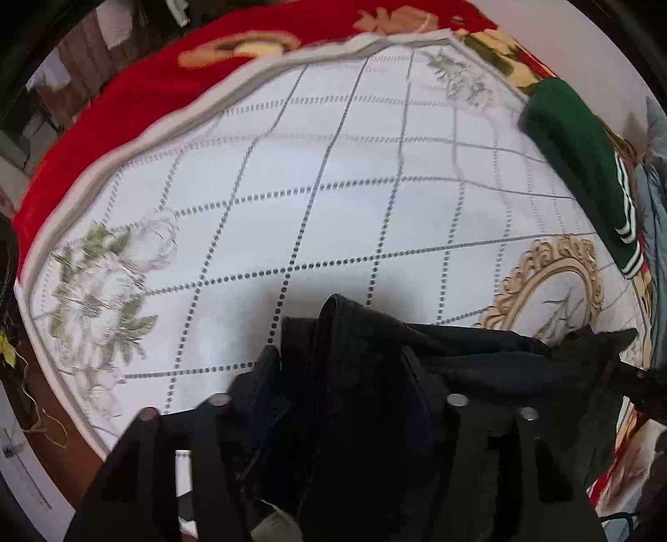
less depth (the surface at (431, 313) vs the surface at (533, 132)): The surface at (431, 313)
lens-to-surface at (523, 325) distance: 19.8 cm
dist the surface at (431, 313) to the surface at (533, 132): 36.8 cm
